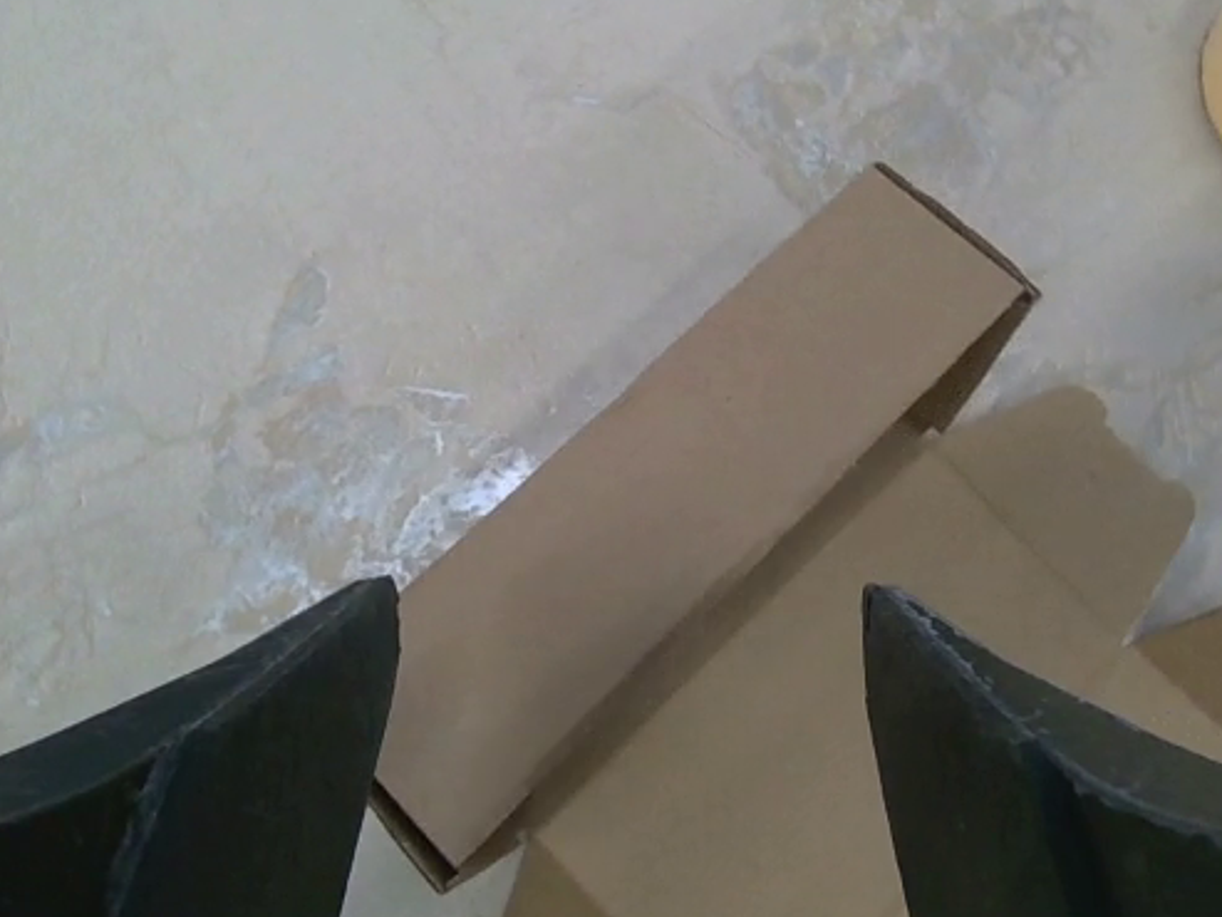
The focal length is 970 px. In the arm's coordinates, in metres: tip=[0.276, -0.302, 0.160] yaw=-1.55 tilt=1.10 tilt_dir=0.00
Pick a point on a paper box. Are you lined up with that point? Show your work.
Paper box: at (690, 511)
Going straight down, the gripper lands at: (627, 628)
Error right in the image ≈ 0.014 m
Error up in the image ≈ 0.025 m
Image right, in the arm's axes = (cos(yaw), sin(yaw)) = (cos(-1.55), sin(-1.55)) = (0.021, -1.000)
Image up, in the arm's axes = (-sin(yaw), cos(yaw)) = (1.000, 0.021)
Move = error right × image right + error up × image up = 0.014 × (0.021, -1.000) + 0.025 × (1.000, 0.021) = (0.025, -0.013) m
Target = tip + move = (0.276, -0.302) + (0.025, -0.013) = (0.301, -0.315) m
Distance to move = √(0.025² + (-0.013)²) = 0.028 m
Lined up (within 0.02 m)? 0.028 ≥ 0.02, so no
